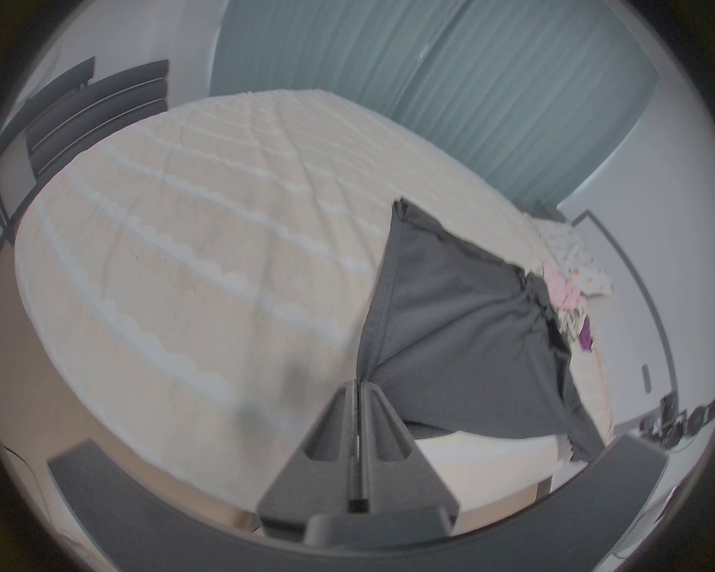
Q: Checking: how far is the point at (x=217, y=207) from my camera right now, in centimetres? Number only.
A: 16.9
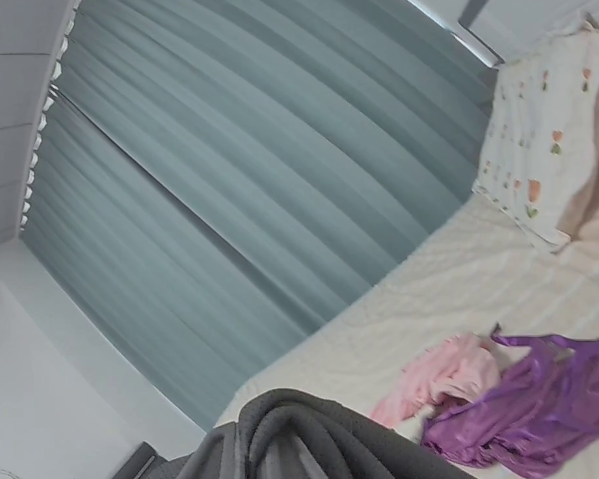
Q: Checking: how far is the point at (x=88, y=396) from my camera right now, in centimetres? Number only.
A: 244.9
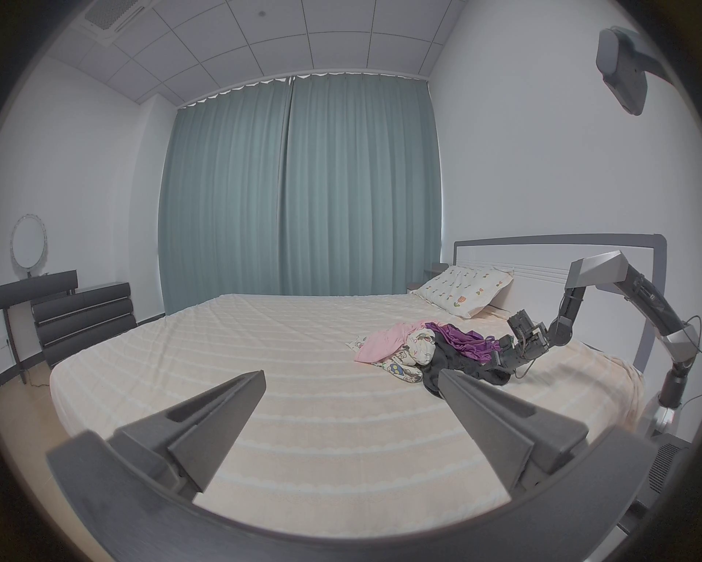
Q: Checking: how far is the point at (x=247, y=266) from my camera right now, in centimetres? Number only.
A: 182.3
